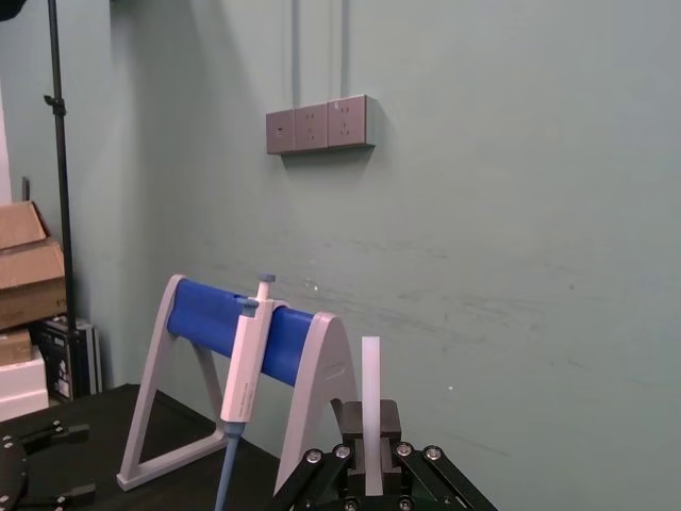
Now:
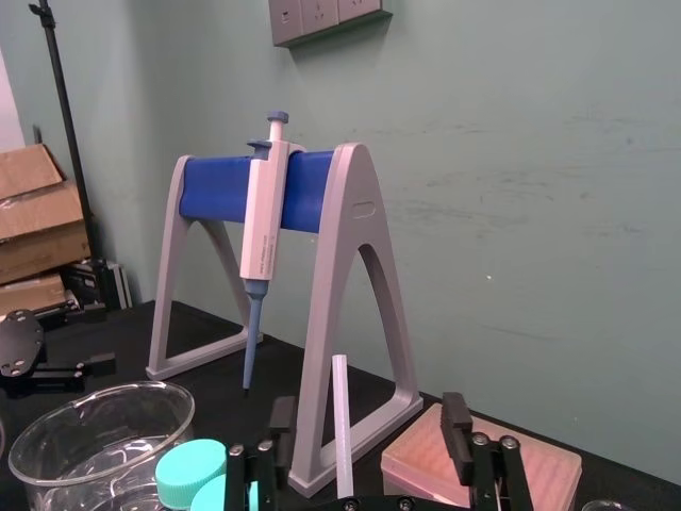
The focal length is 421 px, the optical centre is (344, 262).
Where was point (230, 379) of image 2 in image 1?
[198, 493]
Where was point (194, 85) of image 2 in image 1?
[188, 170]
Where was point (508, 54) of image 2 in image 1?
[472, 197]
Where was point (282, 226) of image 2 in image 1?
[262, 371]
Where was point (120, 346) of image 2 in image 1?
[92, 442]
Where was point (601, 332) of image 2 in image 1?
[549, 453]
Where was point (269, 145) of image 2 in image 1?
[257, 304]
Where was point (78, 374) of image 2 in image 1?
[58, 509]
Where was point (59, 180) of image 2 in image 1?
[42, 237]
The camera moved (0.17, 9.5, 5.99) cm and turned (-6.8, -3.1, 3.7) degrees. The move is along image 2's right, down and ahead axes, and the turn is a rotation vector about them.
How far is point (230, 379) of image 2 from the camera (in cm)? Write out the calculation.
In image 1: (198, 493)
Lens distortion: small
Corrected for the turn = (198, 493) rotated by (6.8, 3.1, -3.7) degrees = (243, 436)
Parallax in y = 436 - 379 = 57 px
Pixels from centre = 436 - 262 = 174 px
Depth = (focal length × move down - pixels from centre × move ahead) / parallax = (421 × 9.5 - 174 × 5.99) / 57 = (3999.5 - 1042.26) / 57 = 2957.24 / 57 = 51.9 cm
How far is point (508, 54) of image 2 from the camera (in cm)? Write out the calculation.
In image 1: (472, 197)
Lens distortion: small
Corrected for the turn = (472, 197) rotated by (6.8, 3.1, -3.7) degrees = (495, 134)
Parallax in y = 134 - 54 = 80 px
Pixels from centre = 134 - 262 = -128 px
Depth = (focal length × move down - pixels from centre × move ahead) / parallax = (421 × 9.5 - (-128) × 5.99) / 80 = (3999.5 - (-766.72)) / 80 = 4766.22 / 80 = 59.6 cm
